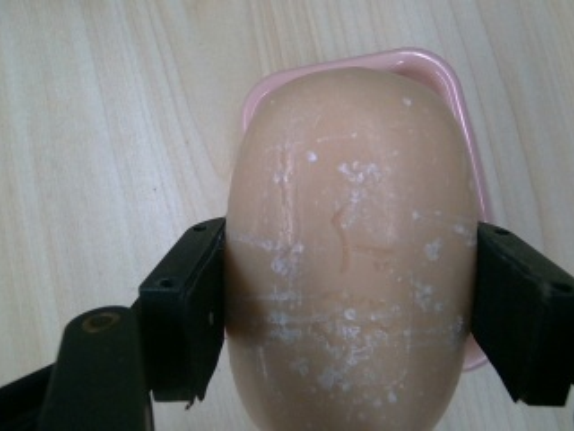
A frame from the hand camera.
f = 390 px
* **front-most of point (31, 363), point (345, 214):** Point (345, 214).
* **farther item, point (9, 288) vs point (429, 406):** Point (9, 288).
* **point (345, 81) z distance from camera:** 7.9cm.
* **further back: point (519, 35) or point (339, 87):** Point (519, 35).
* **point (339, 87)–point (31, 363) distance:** 18.8cm.
